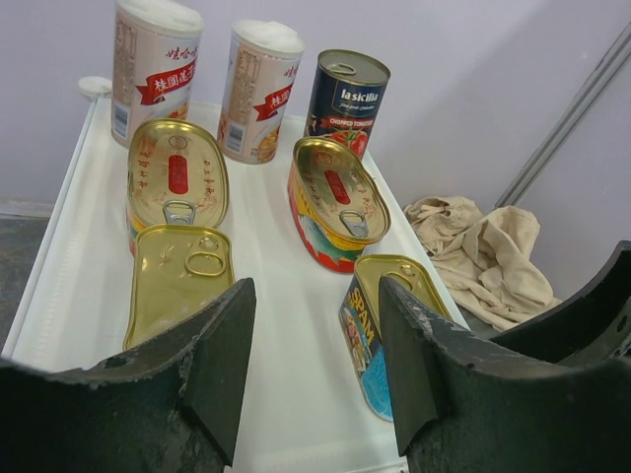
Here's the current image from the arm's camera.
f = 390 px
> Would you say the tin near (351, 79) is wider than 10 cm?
no
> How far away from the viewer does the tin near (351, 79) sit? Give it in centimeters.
about 35.9 cm
